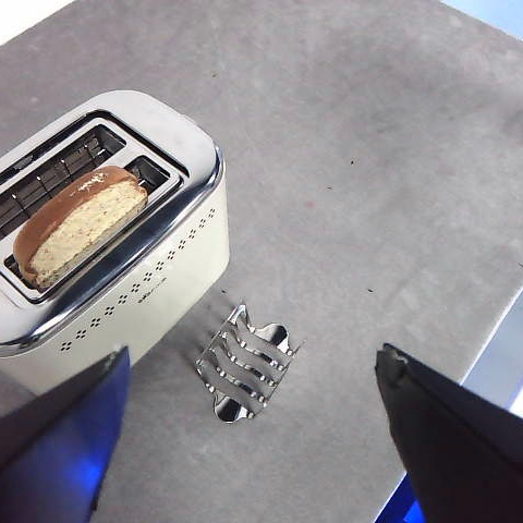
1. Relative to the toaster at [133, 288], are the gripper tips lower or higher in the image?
Lower
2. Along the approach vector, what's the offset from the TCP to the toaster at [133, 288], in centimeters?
24.7 cm
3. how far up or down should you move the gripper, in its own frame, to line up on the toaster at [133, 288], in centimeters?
8.6 cm down
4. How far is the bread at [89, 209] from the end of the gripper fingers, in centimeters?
24.8 cm
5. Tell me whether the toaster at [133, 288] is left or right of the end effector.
Left
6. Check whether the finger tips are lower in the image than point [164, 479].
No
